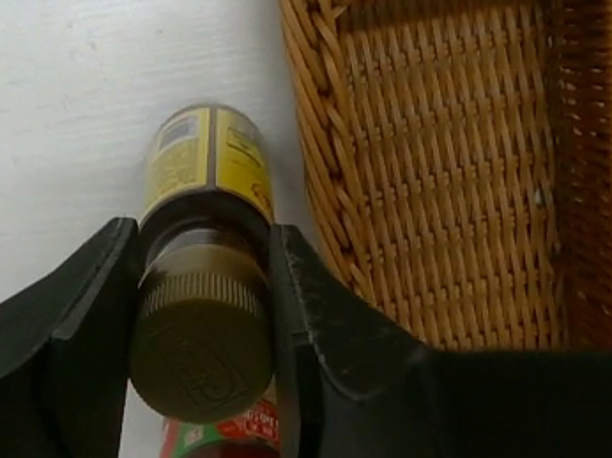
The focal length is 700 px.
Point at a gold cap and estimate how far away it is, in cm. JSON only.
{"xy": [200, 361], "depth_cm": 13.0}
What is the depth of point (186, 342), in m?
0.128
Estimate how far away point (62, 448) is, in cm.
8.1
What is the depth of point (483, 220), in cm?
29.1
